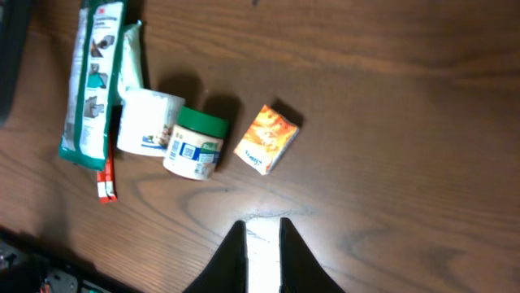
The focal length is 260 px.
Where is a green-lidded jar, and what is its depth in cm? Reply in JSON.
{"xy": [199, 131], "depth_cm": 31.7}
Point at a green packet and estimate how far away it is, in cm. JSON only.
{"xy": [98, 45], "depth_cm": 40.7}
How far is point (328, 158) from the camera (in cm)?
32.9
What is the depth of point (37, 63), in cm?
50.2
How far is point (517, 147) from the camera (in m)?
0.270
